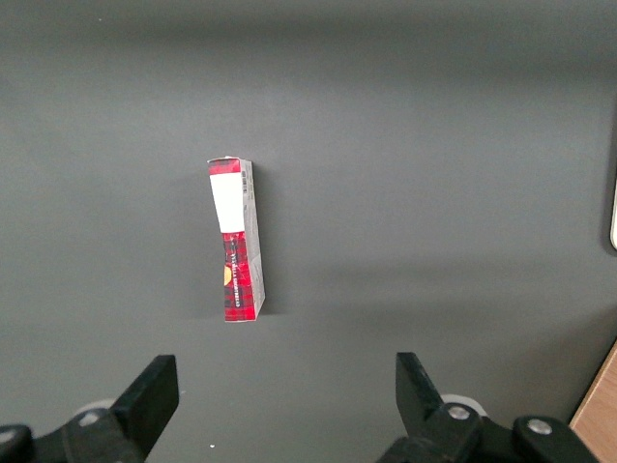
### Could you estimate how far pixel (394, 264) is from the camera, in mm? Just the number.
540

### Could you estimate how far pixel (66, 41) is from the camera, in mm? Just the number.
491

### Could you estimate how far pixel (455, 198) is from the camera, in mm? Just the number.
522

